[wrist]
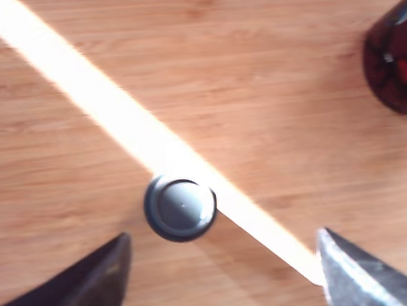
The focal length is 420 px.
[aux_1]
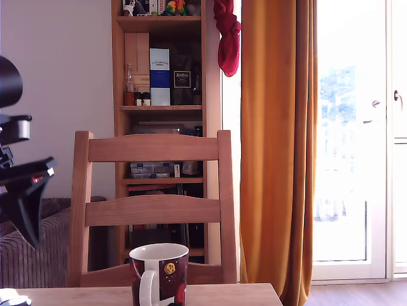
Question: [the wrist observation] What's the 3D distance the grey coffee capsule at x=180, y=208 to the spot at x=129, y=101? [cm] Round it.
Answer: 8

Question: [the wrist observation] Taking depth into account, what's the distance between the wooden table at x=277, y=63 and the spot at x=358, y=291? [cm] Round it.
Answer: 18

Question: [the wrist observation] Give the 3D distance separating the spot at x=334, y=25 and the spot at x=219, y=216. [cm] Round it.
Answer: 14

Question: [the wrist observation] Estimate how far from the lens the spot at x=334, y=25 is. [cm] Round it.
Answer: 26

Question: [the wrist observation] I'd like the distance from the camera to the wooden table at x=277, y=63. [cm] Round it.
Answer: 26

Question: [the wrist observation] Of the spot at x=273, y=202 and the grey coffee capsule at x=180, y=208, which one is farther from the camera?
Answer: spot at x=273, y=202

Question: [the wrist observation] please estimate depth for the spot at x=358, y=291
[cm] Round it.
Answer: 10

